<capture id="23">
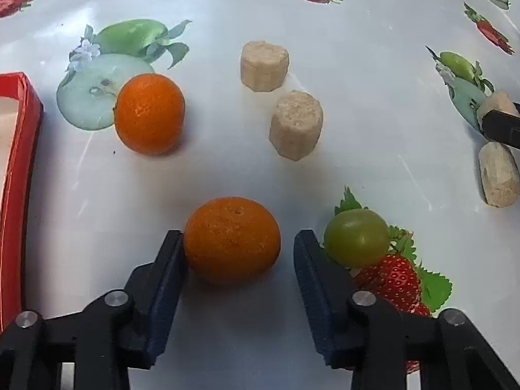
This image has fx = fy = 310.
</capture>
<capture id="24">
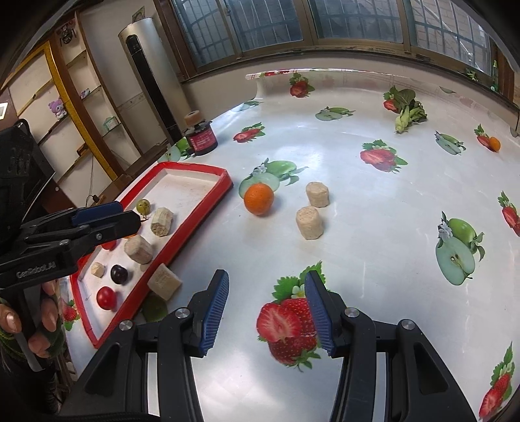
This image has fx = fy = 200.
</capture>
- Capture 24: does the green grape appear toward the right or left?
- Left.
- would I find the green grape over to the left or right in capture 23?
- Right.
